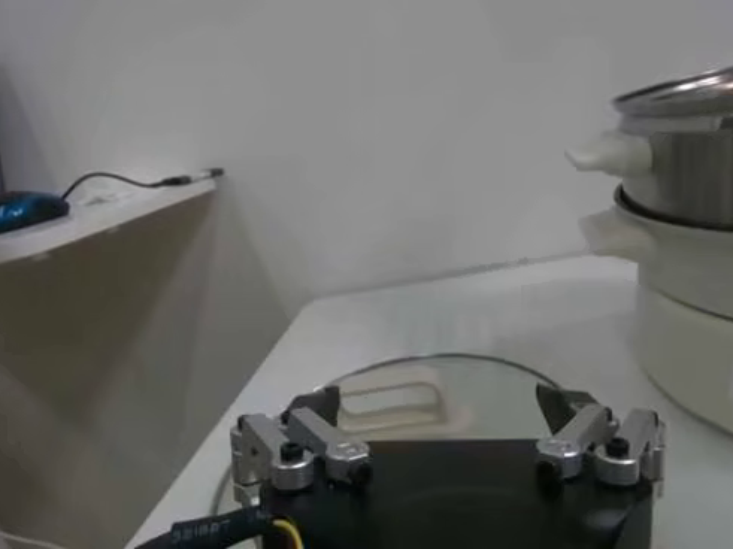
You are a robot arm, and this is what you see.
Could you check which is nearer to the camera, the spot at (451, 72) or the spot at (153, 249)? The spot at (451, 72)
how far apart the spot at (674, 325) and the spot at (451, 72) ~45.2 centimetres
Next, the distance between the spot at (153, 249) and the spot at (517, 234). ~56.1 centimetres
